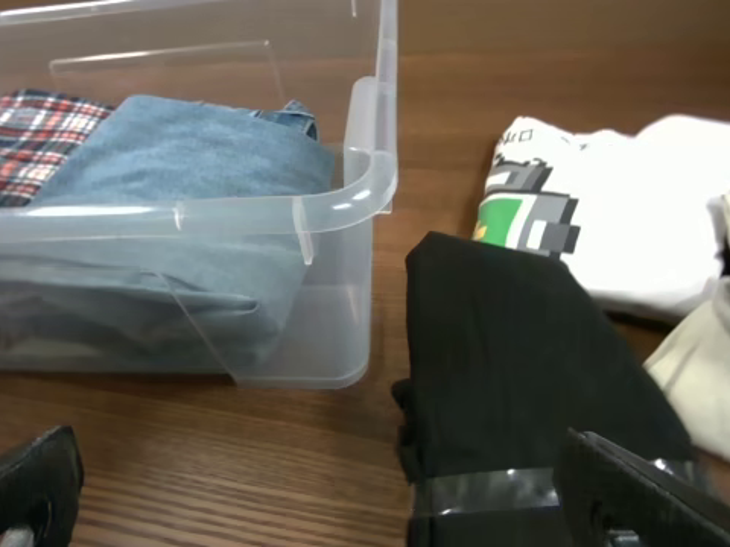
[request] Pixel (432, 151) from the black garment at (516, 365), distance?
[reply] 271 millimeters.
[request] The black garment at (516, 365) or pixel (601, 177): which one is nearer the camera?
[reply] The black garment at (516, 365).
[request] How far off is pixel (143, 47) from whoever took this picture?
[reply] 395 millimeters.
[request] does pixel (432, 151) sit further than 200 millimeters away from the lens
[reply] Yes.
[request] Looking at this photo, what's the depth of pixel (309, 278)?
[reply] 197 millimeters.
